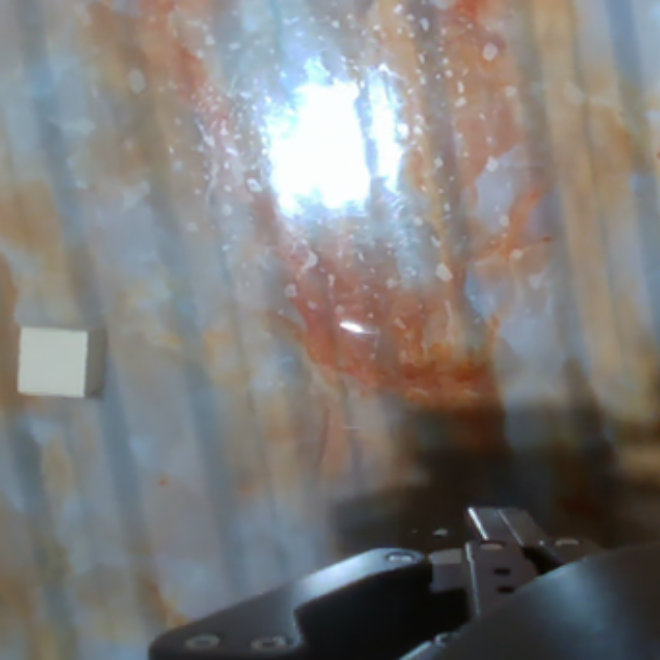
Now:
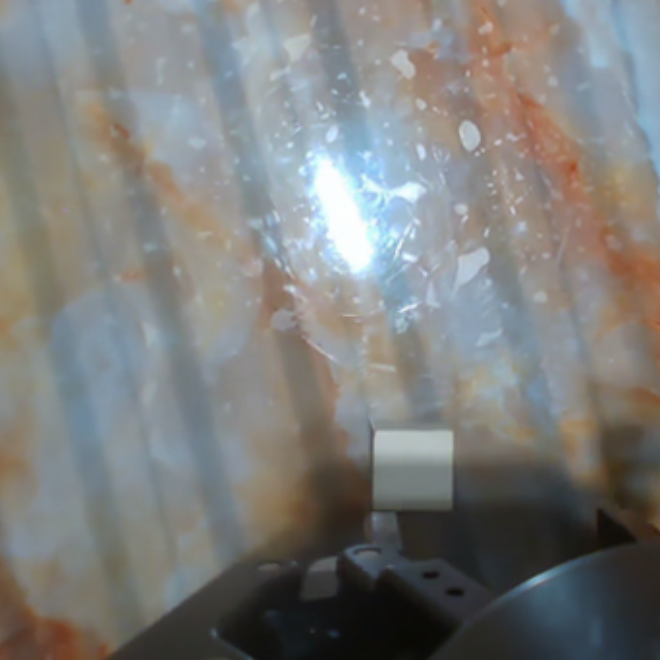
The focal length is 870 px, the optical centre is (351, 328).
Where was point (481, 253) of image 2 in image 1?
[143, 186]
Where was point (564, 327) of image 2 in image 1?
[210, 253]
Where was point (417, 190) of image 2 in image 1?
[91, 128]
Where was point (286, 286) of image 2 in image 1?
out of view
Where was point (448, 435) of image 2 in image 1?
[84, 336]
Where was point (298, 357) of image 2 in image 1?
out of view
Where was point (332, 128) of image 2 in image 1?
[20, 70]
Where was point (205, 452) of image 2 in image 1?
out of view
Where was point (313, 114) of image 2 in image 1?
[4, 57]
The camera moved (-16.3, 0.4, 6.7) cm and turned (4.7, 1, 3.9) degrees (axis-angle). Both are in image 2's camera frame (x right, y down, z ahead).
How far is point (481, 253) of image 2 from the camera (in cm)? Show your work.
Match in image 1: (143, 186)
Lens distortion: small
With the camera's turn undone = (143, 186) rotated by (-4.7, -1, -3.9) degrees = (122, 273)
Disparity in x = 122 - 481 = -359 px
Pixels from centre = 122 - 351 = -229 px
Depth = (focal length * move right - pixels from centre * move ahead) / disparity = (870 * (-16.3) - (-229) * 6.7) / (-359) = (-14181 - (-1534.3)) / (-359) = -12646.7 / (-359) = 35.2 cm
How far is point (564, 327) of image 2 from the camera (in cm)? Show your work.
Match in image 1: (210, 253)
Lens distortion: small
With the camera's turn undone = (210, 253) rotated by (-4.7, -1, -3.9) degrees = (193, 335)
Disparity in x = 193 - 564 = -371 px
Pixels from centre = 193 - 351 = -158 px
Depth = (focal length * move right - pixels from centre * move ahead) / disparity = (870 * (-16.3) - (-158) * 6.7) / (-371) = (-14181 - (-1058.6)) / (-371) = -13122.4 / (-371) = 35.4 cm
